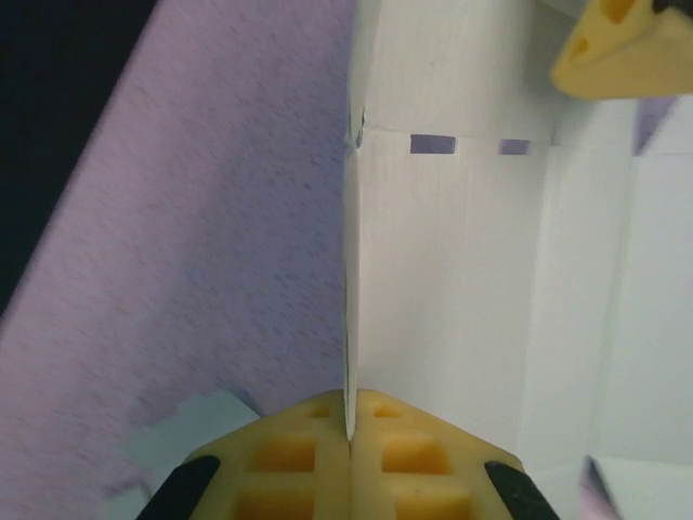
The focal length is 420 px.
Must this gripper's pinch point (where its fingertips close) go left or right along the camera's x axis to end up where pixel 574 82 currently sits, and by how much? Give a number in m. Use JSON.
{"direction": "right", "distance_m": 0.057}

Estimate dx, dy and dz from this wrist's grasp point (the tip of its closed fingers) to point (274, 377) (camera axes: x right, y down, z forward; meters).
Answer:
(-0.050, 0.045, 0.190)

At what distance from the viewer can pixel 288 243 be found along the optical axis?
0.308 metres

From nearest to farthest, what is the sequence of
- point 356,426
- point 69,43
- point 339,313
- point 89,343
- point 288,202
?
point 356,426, point 339,313, point 288,202, point 89,343, point 69,43

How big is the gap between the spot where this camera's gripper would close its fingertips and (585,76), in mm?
99

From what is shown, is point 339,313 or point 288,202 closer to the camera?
point 339,313

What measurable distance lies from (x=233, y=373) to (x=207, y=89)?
0.253 m

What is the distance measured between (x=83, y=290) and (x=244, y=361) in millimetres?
174

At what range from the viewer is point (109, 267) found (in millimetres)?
357

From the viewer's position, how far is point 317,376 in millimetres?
274

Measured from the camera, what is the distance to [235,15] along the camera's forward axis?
0.396 meters

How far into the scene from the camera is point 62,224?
1.283ft

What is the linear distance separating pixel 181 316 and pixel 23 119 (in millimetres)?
225

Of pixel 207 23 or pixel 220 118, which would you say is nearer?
pixel 220 118

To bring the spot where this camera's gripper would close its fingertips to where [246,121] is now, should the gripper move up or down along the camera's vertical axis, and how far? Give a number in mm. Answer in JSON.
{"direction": "up", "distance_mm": 150}

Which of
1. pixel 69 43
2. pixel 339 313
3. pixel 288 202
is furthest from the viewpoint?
pixel 69 43

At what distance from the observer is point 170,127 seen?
1.252ft

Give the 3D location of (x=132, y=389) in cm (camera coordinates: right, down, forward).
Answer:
(-16.2, 9.8, 31.6)

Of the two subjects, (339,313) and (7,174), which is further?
(7,174)

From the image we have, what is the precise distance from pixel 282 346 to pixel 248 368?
0.029m

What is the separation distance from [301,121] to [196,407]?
229 mm

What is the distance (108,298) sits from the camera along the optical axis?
348mm

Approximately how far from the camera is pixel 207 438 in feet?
0.938

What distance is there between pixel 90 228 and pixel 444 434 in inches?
15.74

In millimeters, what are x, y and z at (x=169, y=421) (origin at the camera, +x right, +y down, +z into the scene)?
(-126, 116, 299)

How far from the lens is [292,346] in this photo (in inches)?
11.22

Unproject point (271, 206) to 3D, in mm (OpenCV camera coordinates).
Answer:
(-57, -40, 323)
